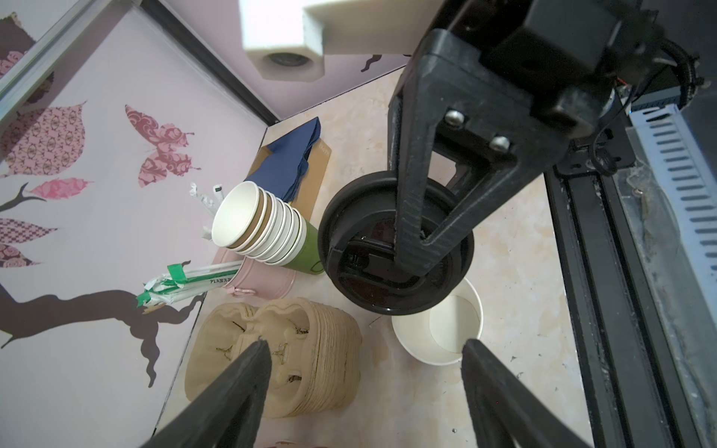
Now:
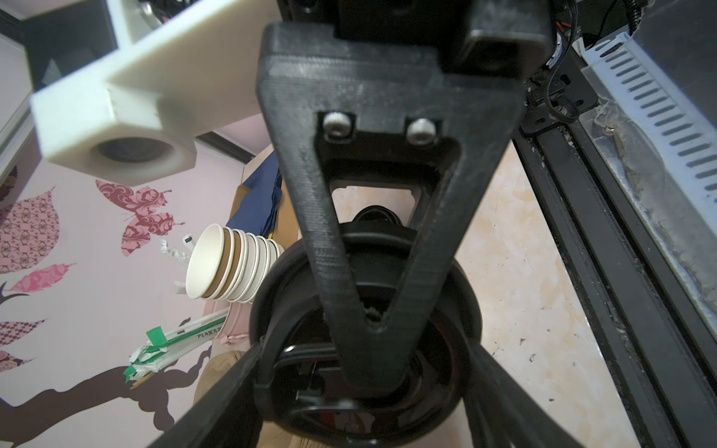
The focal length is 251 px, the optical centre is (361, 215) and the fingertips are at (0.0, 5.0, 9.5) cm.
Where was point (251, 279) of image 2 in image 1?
[275, 241]
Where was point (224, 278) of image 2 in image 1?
[252, 234]
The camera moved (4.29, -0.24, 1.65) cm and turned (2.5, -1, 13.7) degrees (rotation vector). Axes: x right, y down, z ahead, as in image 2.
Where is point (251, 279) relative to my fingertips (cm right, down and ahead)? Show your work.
Same point in image 1: (275, 241)
Lens distortion: small
With the camera's turn undone = (275, 241) rotated by (-2.5, 1, -13.7) degrees = (289, 271)
Parallax in x = 289 - 251 = 38 px
Pixels from centre = 289 - 361 = -72 px
Depth = (focal length * move right - pixels from centre * move ahead) / parallax = (251 * 4.29 - (-72) * 1.65) / 38 = (1076.79 - (-118.8)) / 38 = 1195.59 / 38 = 31.5 cm
Right of the camera: about -13.8 cm
Down from the camera: about 7.6 cm
Offset = (right, down, depth) - fingertips = (-13.8, 7.6, 31.5) - (0.0, 5.0, 9.5) = (-13.8, 2.6, 22.0) cm
Would closing now pinch that exact spot? no
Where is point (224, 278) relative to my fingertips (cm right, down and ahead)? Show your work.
Same point in image 1: (252, 234)
Lens distortion: small
With the camera's turn undone = (252, 234) rotated by (-2.5, 1, -13.7) degrees = (265, 270)
Parallax in x = 265 - 224 = 41 px
Pixels from centre = 265 - 361 = -96 px
Depth = (focal length * move right - pixels from centre * move ahead) / parallax = (251 * 4.29 - (-96) * 1.65) / 41 = (1076.79 - (-158.4)) / 41 = 1235.19 / 41 = 30.1 cm
Right of the camera: about -16.4 cm
Down from the camera: about 7.2 cm
Offset = (right, down, depth) - fingertips = (-16.4, 7.2, 30.1) - (0.0, 5.0, 9.5) = (-16.4, 2.2, 20.6) cm
Would closing now pinch that exact spot? no
